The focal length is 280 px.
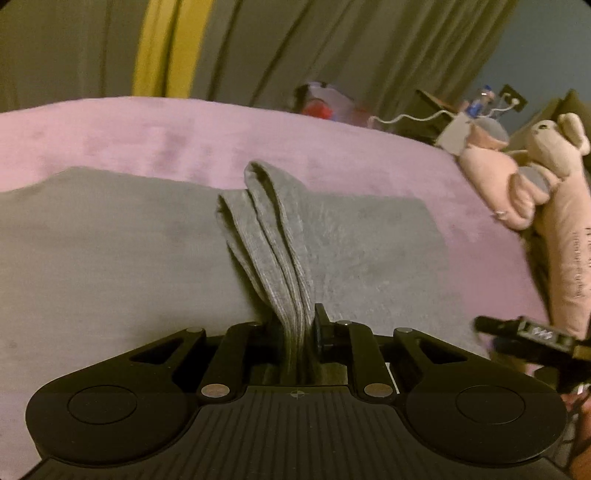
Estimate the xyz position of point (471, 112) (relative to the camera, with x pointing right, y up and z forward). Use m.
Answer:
(0.757, 0.567, 0.916)

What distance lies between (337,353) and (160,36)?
3.470 feet

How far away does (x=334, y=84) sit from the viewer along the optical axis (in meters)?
1.125

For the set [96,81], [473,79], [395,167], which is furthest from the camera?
[473,79]

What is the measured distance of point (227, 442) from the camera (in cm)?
4.4

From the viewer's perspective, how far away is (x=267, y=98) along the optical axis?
1.095m

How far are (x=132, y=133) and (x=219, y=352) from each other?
0.958ft

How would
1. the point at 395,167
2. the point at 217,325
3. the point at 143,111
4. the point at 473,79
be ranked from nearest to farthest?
1. the point at 217,325
2. the point at 143,111
3. the point at 395,167
4. the point at 473,79

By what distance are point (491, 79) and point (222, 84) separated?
1.385m

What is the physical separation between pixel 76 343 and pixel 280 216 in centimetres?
15.6

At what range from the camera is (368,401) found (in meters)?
0.058

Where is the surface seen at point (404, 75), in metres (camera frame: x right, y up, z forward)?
(0.537, 0.830, 1.103)

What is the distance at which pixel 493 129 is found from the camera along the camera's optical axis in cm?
53.5

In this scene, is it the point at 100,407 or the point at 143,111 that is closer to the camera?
the point at 100,407

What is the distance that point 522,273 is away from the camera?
427 millimetres

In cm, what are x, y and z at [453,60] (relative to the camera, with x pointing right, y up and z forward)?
(81.1, 93.7, 101.0)

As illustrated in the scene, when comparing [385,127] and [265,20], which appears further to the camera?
[385,127]

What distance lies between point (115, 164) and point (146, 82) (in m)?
0.838

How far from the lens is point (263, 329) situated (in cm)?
9.7

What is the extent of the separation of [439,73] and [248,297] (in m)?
1.507

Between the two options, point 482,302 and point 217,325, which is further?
point 482,302

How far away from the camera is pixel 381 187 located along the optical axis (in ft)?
1.211

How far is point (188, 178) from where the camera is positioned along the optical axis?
24.9cm
